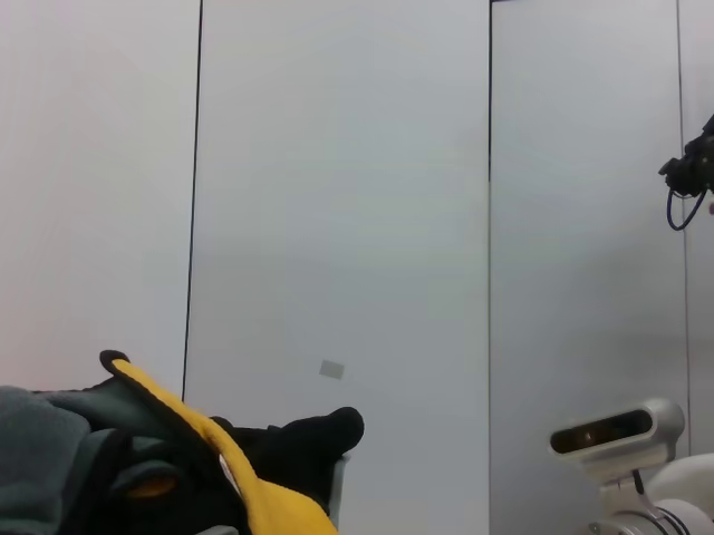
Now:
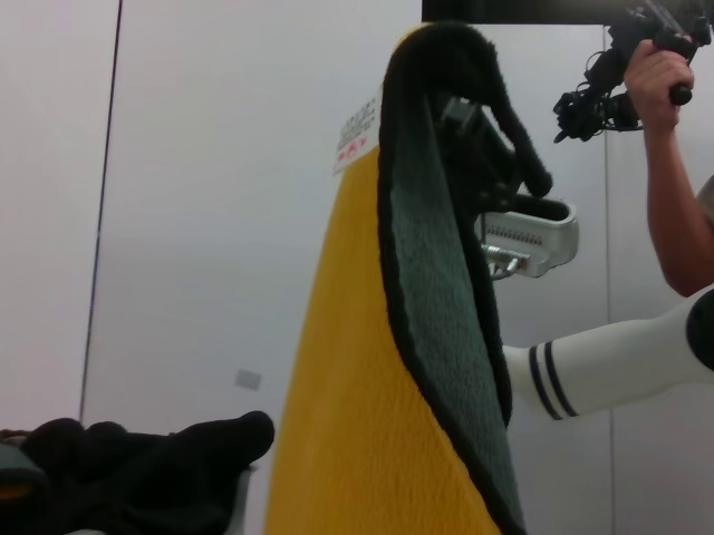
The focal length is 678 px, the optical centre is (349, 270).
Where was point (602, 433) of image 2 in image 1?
[681, 410]
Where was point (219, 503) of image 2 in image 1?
[317, 491]
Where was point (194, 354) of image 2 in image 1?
[281, 345]
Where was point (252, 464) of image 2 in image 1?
[345, 454]
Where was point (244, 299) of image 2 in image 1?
[326, 292]
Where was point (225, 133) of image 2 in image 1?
[303, 134]
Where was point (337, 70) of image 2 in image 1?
[409, 68]
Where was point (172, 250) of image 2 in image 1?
[258, 247]
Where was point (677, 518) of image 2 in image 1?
out of view
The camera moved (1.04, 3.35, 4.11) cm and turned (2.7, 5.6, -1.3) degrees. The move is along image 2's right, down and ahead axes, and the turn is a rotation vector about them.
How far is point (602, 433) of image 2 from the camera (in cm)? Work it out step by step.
In image 1: (681, 410)
Lens distortion: small
Without the rotation = (681, 410) rotated by (-2.7, -5.6, 1.3) degrees = (602, 444)
Shift in y = 444 - 433 = 11 px
Pixels from centre = 444 - 270 = 174 px
Depth = (focal length * move down - pixels from centre * move ahead) / shift = (678 * 3.35 - 174 * 4.11) / 11 = (2271.3 - 715.14) / 11 = 1556.16 / 11 = 141.5 cm
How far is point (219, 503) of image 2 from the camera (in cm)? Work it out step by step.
In image 1: (317, 491)
Lens distortion: small
Without the rotation = (317, 491) rotated by (-2.7, -5.6, 1.3) degrees = (243, 528)
Shift in y = 528 - 503 = 25 px
Pixels from centre = 528 - 270 = 258 px
Depth = (focal length * move down - pixels from centre * move ahead) / shift = (678 * 3.35 - 258 * 4.11) / 25 = (2271.3 - 1060.38) / 25 = 1210.92 / 25 = 48.4 cm
